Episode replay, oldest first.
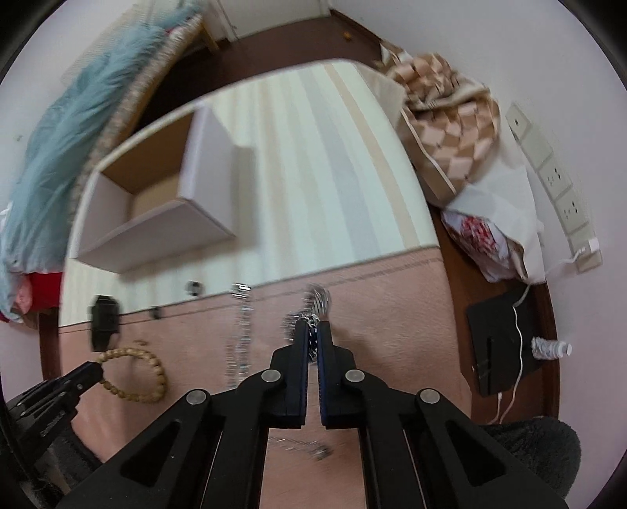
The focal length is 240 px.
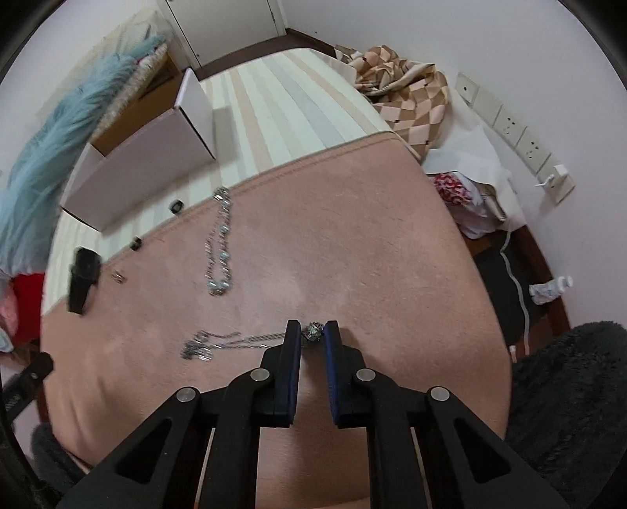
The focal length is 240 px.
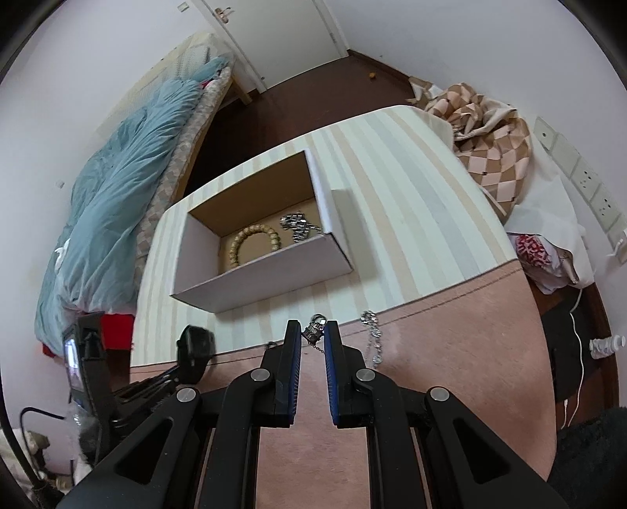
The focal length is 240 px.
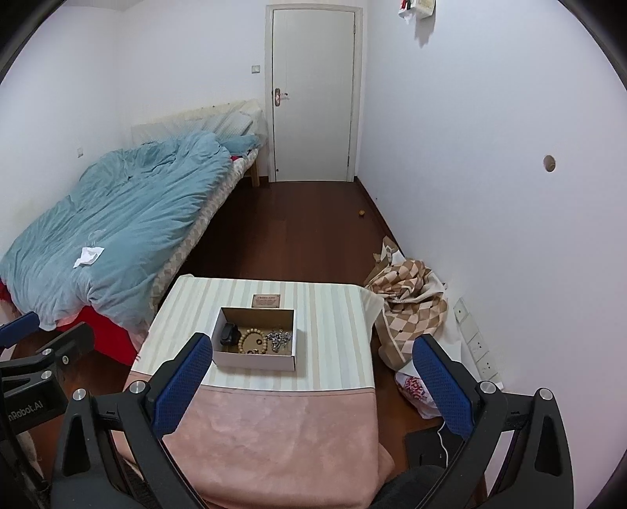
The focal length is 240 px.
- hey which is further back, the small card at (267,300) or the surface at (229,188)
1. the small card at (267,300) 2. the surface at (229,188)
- 2. the surface at (229,188)
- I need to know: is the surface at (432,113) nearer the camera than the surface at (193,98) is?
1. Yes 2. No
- 1. Yes
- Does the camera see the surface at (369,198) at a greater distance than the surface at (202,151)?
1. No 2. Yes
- 2. Yes
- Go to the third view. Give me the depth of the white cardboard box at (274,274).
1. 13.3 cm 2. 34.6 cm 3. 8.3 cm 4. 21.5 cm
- 4. 21.5 cm
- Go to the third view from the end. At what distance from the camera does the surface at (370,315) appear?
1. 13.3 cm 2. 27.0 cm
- 1. 13.3 cm
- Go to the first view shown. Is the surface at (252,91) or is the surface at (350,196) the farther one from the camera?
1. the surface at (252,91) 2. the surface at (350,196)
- 1. the surface at (252,91)
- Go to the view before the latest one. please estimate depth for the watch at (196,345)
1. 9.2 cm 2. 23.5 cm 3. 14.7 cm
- 2. 23.5 cm
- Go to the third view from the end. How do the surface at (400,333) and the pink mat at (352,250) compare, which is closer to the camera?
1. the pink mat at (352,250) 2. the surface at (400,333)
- 2. the surface at (400,333)
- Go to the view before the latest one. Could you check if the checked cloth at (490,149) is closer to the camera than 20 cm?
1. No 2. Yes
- 1. No
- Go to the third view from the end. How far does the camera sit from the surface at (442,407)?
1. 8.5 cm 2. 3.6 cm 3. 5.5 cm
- 3. 5.5 cm
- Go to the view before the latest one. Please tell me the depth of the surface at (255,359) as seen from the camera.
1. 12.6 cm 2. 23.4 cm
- 2. 23.4 cm
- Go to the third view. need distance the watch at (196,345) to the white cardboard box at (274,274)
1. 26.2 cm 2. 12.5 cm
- 2. 12.5 cm
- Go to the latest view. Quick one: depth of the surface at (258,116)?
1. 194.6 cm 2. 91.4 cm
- 1. 194.6 cm
